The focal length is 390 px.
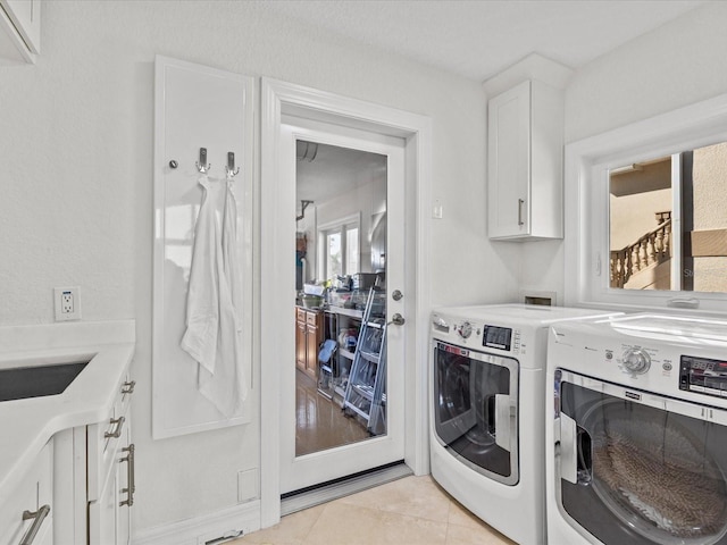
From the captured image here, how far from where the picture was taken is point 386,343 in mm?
2314

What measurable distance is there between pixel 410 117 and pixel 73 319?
6.12 feet

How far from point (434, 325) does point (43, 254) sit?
5.80 feet

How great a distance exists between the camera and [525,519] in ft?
5.27

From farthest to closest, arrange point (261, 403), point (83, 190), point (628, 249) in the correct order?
point (628, 249) → point (261, 403) → point (83, 190)

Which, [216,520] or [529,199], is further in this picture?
[529,199]

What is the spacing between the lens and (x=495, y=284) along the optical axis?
253 cm

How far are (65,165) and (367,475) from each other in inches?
81.5

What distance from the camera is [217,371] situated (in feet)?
5.36

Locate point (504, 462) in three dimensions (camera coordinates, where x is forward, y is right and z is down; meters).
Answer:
(1.70, 0.62, 0.84)

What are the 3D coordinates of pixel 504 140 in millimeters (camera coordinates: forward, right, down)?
(2359, 865, -809)

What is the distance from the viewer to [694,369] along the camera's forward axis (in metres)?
1.10

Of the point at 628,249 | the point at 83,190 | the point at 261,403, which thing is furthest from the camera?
the point at 628,249

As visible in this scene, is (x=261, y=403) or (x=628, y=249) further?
(x=628, y=249)

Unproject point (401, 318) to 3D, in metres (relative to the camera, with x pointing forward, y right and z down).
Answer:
(2.30, 0.23, 0.27)

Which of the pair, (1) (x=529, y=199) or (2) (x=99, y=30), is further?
(1) (x=529, y=199)

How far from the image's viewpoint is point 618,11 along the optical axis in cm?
180

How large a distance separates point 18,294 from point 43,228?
249mm

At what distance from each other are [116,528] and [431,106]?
236 cm

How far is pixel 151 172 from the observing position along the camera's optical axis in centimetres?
156

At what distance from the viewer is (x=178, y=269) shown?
1.59 meters

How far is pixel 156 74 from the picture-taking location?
1548 mm

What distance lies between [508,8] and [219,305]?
6.13 feet
